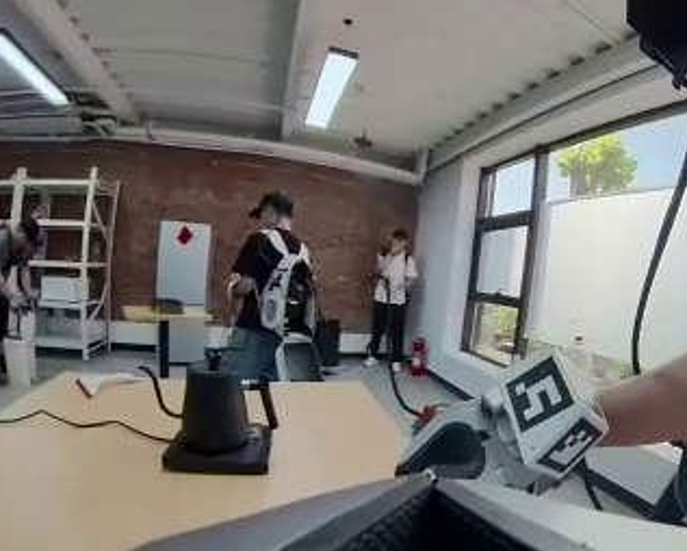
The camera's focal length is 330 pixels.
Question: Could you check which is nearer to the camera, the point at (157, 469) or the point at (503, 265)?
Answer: In the comparison between the point at (157, 469) and the point at (503, 265), the closer to the camera is the point at (157, 469).

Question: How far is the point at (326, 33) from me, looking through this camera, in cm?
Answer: From where the picture was taken, the point at (326, 33) is about 221 cm away.

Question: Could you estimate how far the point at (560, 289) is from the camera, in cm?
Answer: By my estimate, the point at (560, 289) is 229 cm from the camera.

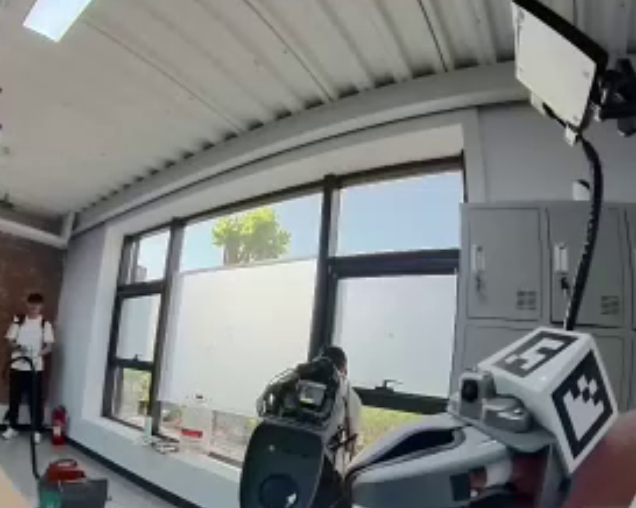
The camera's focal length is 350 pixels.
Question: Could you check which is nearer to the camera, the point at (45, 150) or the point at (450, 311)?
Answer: In the comparison between the point at (45, 150) and the point at (450, 311), the closer to the camera is the point at (450, 311).

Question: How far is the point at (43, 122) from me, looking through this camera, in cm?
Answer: From where the picture was taken, the point at (43, 122) is about 232 cm away.

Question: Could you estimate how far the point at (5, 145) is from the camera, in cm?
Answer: By my estimate, the point at (5, 145) is 245 cm from the camera.

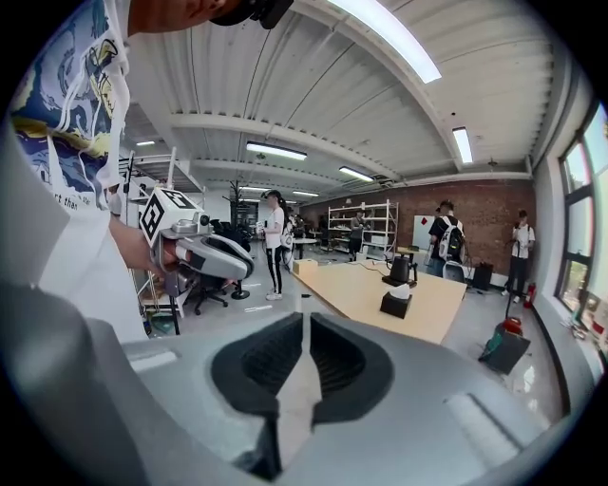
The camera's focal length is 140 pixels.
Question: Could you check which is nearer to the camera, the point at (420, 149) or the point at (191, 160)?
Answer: In the comparison between the point at (420, 149) and the point at (191, 160), the closer to the camera is the point at (420, 149).

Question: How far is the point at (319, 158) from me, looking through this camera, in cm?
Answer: From where the picture was taken, the point at (319, 158) is about 336 cm away.

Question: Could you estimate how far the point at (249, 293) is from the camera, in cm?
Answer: By my estimate, the point at (249, 293) is 211 cm from the camera.

